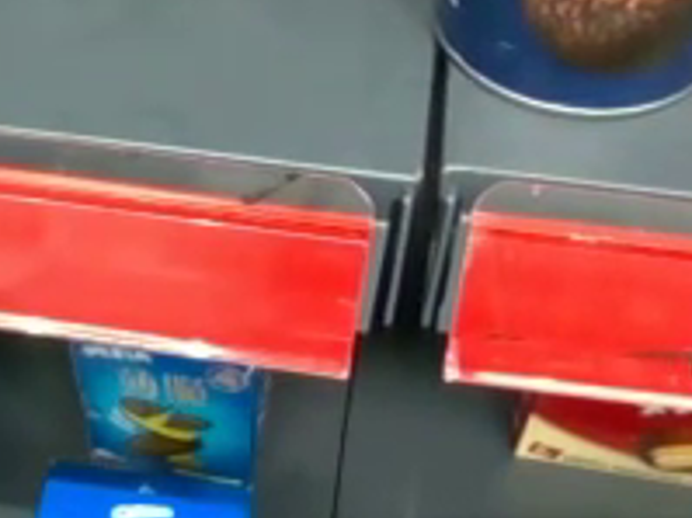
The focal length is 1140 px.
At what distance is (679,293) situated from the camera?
0.865 ft

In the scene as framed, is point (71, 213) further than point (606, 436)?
No

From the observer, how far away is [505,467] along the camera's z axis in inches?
25.94

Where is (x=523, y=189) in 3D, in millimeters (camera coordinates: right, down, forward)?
(38, -15, 259)

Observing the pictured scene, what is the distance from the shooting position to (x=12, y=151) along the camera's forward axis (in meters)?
0.261

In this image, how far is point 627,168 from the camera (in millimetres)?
263

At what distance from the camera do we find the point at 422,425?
2.202 feet

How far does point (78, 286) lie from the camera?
26.8 centimetres

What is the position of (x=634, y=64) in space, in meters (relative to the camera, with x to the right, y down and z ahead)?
(0.061, -0.041, 0.259)

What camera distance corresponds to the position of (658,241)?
0.850ft

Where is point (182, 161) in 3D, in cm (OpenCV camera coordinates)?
(-3.8, -2.2, 26.0)

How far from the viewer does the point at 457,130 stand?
0.266m

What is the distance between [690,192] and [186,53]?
120 millimetres

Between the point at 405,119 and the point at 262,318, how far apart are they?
56 millimetres

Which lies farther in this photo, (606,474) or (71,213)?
(606,474)

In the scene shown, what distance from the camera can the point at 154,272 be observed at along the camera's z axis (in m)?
0.266

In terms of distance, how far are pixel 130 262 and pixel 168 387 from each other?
27.8 centimetres

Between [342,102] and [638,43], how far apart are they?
65mm

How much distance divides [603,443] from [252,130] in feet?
1.455
